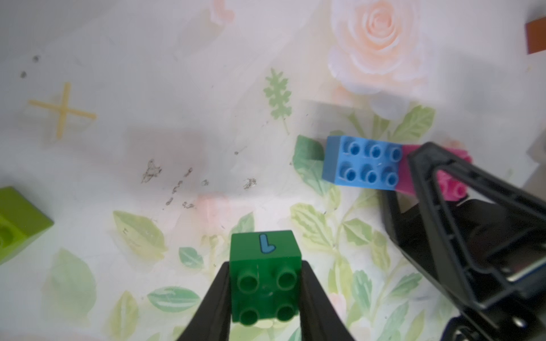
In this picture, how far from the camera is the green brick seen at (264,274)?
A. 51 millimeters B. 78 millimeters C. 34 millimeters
B.
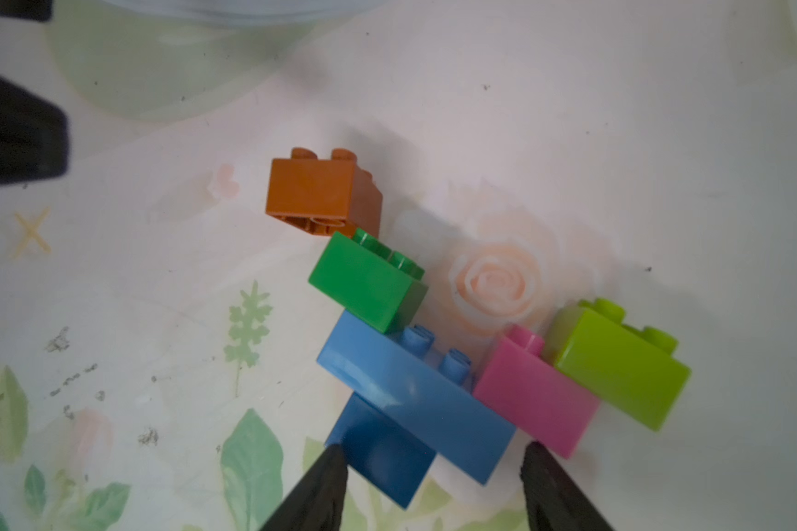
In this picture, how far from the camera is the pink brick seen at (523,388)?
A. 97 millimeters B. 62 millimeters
A.
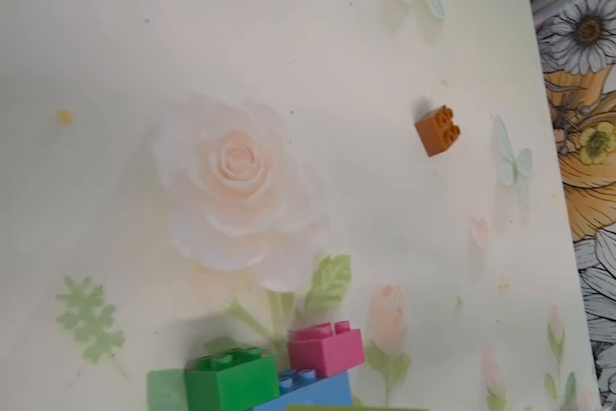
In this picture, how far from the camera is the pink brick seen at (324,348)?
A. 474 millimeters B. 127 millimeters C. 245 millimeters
C.
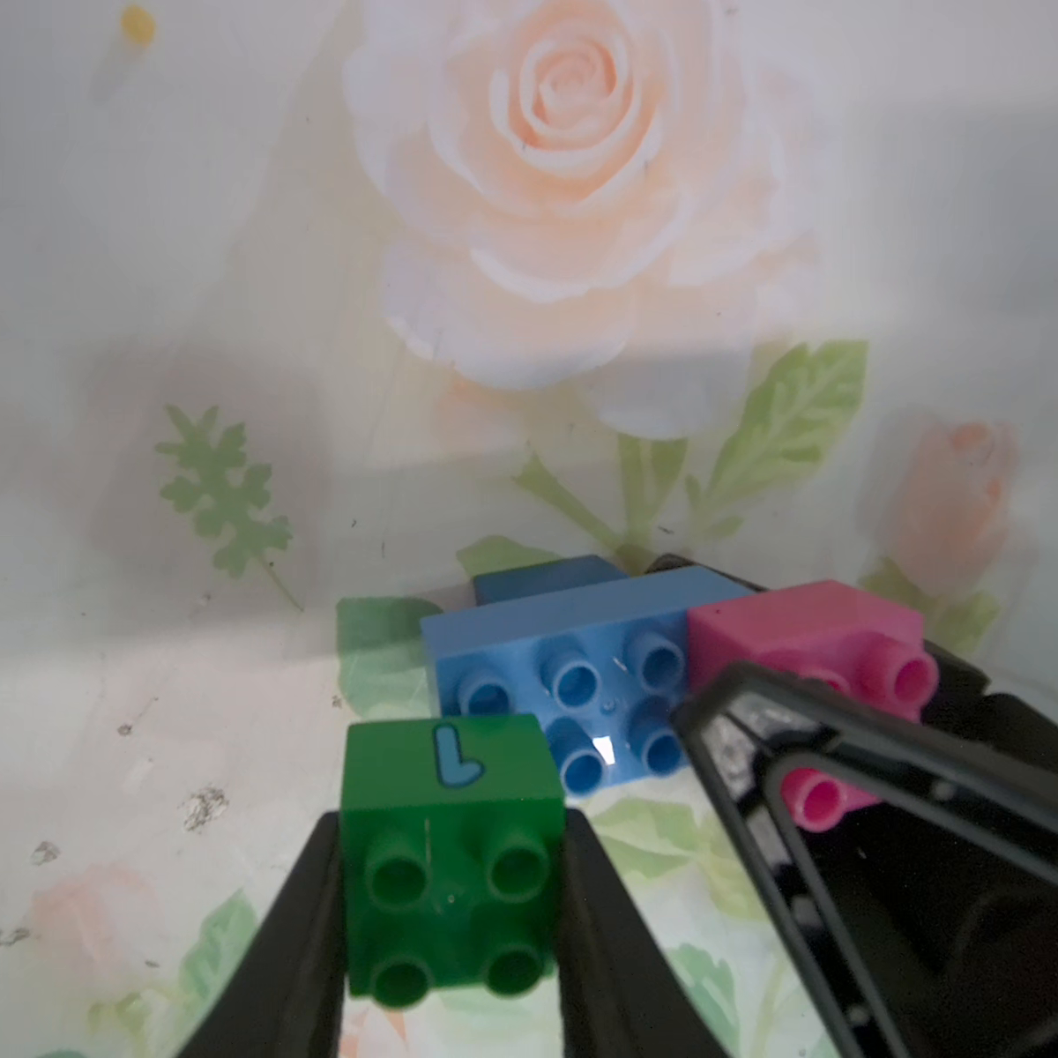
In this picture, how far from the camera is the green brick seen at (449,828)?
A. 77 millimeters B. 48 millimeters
A.
